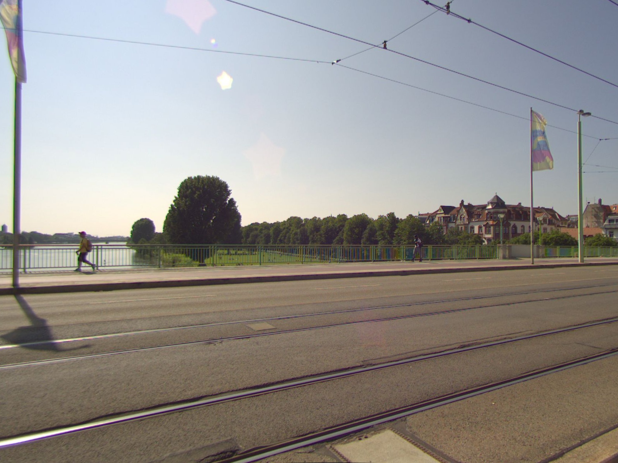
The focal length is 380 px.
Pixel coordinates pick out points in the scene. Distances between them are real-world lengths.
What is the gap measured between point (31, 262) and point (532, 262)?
2646 cm

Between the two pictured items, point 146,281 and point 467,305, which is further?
point 146,281

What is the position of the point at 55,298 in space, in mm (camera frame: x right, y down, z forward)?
(-6304, 1613, 9867)

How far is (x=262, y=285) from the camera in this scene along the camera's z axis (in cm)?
1243

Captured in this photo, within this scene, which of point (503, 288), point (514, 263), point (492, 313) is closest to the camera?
point (492, 313)

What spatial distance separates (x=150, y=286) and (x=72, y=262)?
6.65 m

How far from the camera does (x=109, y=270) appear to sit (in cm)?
1536

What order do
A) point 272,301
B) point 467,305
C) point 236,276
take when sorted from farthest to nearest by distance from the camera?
point 236,276
point 272,301
point 467,305

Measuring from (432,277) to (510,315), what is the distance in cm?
837

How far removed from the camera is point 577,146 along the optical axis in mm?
27015

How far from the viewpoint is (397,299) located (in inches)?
334

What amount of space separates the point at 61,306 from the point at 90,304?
58 cm

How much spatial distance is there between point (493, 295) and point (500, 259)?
17806mm

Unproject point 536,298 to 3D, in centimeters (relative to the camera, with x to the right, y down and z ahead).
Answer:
(550, 155, 886)

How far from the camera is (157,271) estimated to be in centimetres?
1516

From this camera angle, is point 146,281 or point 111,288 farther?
point 146,281

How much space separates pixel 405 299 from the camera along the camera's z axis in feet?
28.4

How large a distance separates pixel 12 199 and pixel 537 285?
16.1 m

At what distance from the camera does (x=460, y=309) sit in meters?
7.39

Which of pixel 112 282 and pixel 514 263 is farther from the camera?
pixel 514 263

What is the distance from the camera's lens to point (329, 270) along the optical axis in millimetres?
16516

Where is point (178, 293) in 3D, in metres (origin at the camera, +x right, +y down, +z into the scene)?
(-3.53, 1.63, 10.54)

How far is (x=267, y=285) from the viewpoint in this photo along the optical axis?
12430 millimetres
